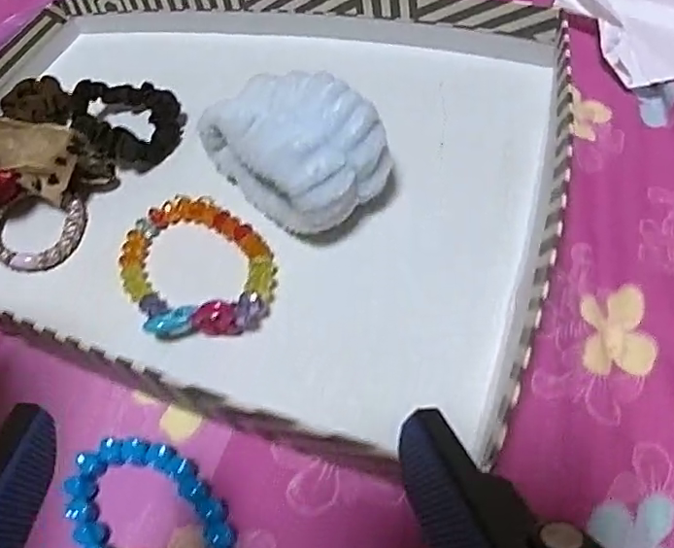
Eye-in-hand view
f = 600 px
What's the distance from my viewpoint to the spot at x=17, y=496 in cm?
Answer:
9 cm
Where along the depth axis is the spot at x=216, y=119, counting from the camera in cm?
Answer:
24 cm
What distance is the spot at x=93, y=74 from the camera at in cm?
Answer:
34 cm
